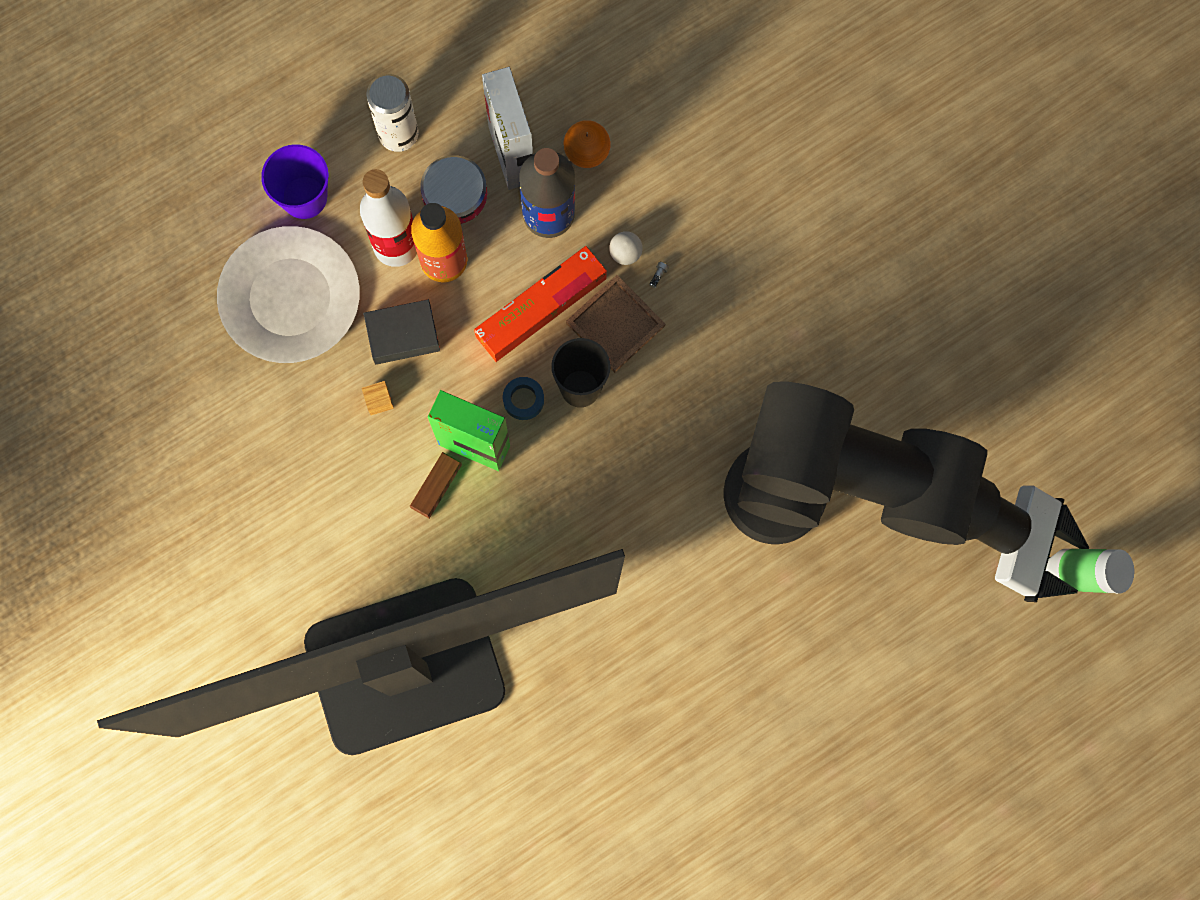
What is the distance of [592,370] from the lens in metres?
2.106

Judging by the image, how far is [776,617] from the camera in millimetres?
2070

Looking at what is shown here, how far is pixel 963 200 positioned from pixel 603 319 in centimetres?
50.2

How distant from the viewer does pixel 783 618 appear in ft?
6.790

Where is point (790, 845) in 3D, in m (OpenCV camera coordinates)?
(0.231, 0.480, 2.015)

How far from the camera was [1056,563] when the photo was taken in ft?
6.582

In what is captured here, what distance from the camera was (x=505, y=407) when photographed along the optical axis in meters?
2.100

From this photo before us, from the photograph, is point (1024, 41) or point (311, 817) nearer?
point (311, 817)

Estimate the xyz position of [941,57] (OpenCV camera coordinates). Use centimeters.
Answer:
(45.7, -52.6, 222.2)

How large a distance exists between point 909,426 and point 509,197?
0.598 meters

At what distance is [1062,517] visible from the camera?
1.975 m

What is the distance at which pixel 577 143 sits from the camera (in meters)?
2.133

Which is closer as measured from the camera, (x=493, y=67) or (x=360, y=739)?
(x=360, y=739)

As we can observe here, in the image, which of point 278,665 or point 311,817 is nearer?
point 278,665

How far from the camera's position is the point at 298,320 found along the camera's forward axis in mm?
2131

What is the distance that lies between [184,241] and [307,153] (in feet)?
0.666

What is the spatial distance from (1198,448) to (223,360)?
125.2cm
